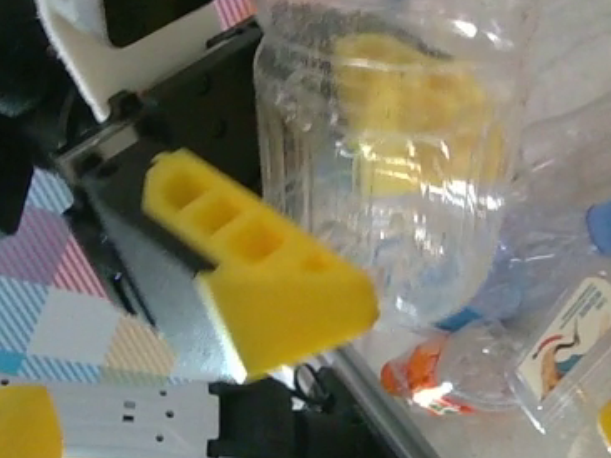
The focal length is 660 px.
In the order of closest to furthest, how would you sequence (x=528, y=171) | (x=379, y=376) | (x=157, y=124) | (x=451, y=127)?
(x=451, y=127)
(x=157, y=124)
(x=528, y=171)
(x=379, y=376)

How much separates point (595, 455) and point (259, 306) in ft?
0.85

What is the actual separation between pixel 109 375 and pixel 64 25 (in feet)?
2.37

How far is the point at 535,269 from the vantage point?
421mm

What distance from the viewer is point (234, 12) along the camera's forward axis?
29.86 inches

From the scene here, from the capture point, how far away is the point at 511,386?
39.0 centimetres

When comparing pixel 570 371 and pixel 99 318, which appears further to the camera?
pixel 99 318

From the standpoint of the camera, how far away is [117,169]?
0.566 ft

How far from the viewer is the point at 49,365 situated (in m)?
0.81

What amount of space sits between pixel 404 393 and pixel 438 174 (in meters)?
0.36

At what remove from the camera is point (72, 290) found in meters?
0.79

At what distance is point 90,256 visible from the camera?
0.650 ft

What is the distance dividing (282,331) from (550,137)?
32.7cm

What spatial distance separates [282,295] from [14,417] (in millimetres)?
70

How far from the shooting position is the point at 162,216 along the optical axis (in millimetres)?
158

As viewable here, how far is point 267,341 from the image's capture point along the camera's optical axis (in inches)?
6.22

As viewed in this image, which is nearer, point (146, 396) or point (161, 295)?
point (161, 295)

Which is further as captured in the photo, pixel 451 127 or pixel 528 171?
pixel 528 171

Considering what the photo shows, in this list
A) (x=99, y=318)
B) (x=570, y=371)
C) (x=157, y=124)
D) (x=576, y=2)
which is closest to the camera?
(x=157, y=124)

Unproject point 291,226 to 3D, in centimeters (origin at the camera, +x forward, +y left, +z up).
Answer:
(15.8, 0.3, 0.1)

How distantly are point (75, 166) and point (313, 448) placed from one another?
1.384 feet

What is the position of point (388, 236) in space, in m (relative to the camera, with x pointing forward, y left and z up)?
(0.175, -0.022, -0.002)

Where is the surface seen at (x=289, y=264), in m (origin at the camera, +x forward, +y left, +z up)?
(0.151, 0.003, -0.008)
